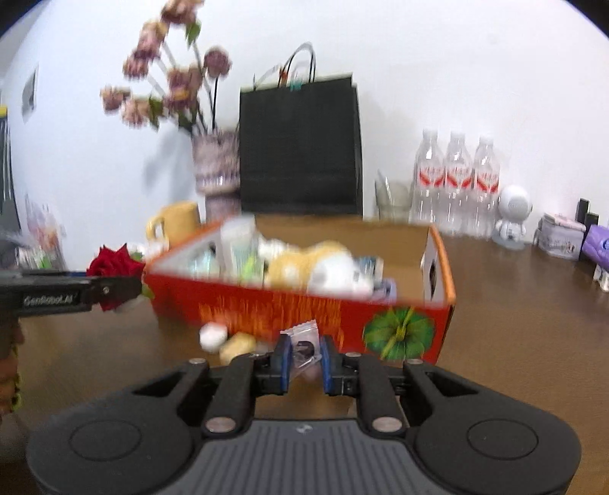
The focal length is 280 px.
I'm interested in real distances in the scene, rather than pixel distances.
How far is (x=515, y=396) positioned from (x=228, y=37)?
0.912m

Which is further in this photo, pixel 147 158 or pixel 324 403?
pixel 147 158

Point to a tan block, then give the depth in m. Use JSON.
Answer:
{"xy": [238, 345], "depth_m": 0.258}

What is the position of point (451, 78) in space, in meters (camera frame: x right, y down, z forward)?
(0.315, -0.428, 0.449)

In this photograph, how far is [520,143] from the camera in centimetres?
45.4

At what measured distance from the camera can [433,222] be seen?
1.889 feet

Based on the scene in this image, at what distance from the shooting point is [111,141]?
79.6cm

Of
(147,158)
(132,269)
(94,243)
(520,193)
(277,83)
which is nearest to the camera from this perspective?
(132,269)

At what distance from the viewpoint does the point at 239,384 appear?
7.4cm

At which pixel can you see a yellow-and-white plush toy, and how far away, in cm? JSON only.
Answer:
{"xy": [320, 269], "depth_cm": 27.4}

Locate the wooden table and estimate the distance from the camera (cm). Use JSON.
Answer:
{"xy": [514, 324], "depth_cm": 27.0}

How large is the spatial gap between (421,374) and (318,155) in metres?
0.512

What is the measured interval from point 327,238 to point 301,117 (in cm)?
26.1

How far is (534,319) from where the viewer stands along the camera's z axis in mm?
271

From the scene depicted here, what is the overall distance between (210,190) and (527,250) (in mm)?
734

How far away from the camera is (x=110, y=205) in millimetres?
927

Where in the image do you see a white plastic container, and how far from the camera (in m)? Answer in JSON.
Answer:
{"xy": [238, 240], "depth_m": 0.363}

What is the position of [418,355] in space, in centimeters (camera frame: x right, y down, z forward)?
(9.4, 6.9, 22.1)

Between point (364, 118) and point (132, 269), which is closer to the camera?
point (132, 269)

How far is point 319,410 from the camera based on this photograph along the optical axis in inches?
7.85

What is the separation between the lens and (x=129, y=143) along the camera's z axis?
77.8 centimetres

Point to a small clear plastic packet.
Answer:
(303, 341)
